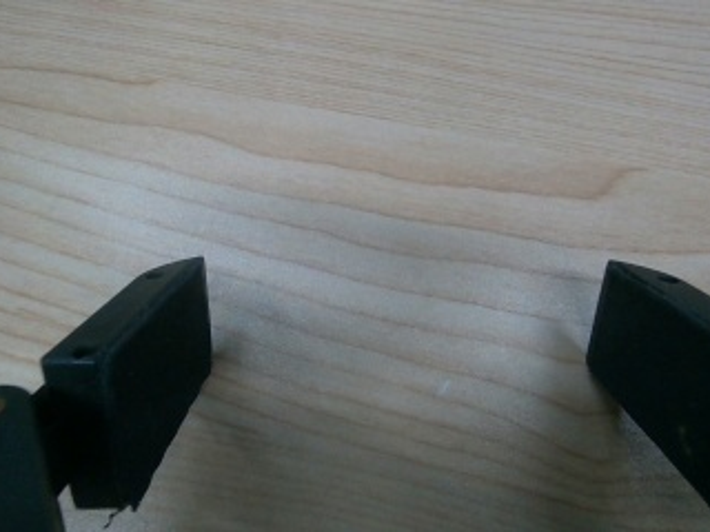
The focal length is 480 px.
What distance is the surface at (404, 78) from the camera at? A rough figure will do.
140mm
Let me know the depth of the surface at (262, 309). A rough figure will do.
107mm
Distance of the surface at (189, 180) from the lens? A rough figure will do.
123mm
